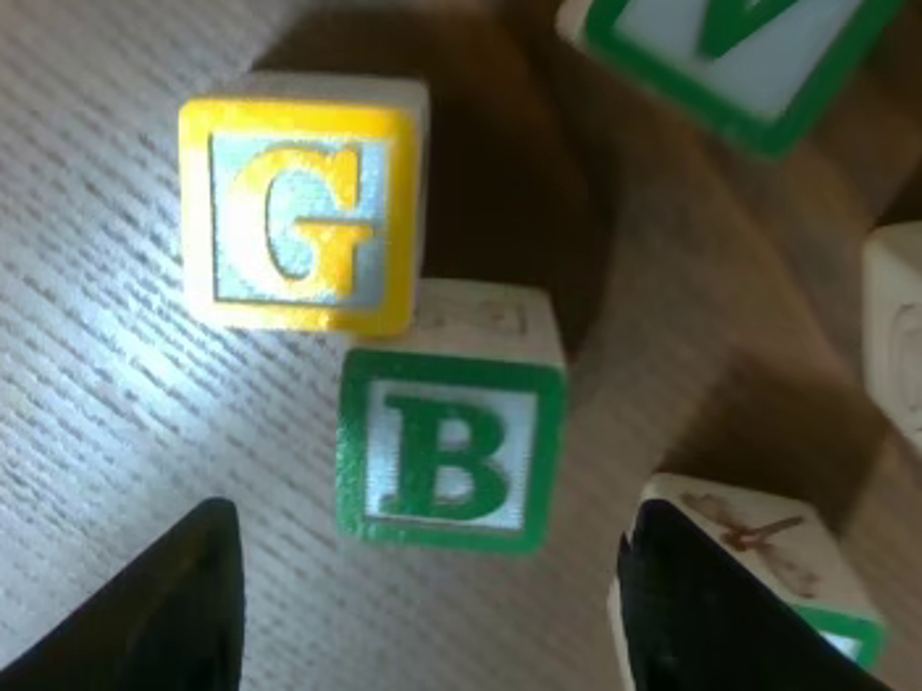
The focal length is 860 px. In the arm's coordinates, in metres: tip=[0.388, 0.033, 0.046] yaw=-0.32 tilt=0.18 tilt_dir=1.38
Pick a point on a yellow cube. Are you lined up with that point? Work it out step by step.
Yellow cube: pixel (300, 143)
Where the gripper would land: (423, 447)
Error right in the picture ≈ -0.016 m
Error up in the picture ≈ 0.042 m
Picture right, in the arm's axes = (cos(yaw), sin(yaw)) = (cos(-0.32), sin(-0.32)) = (0.949, -0.315)
Picture up, in the arm's axes = (-sin(yaw), cos(yaw)) = (0.315, 0.949)
Move = error right · picture right + error up · picture up = -0.016 · (0.949, -0.315) + 0.042 · (0.315, 0.949) = (-0.002, 0.045) m
Target = tip + move = (0.388, 0.033) + (-0.002, 0.045) = (0.386, 0.078) m
Distance to move = √((-0.002)² + 0.045²) = 0.045 m
Lined up (within 0.02 m)? 0.045 ≥ 0.02, so no
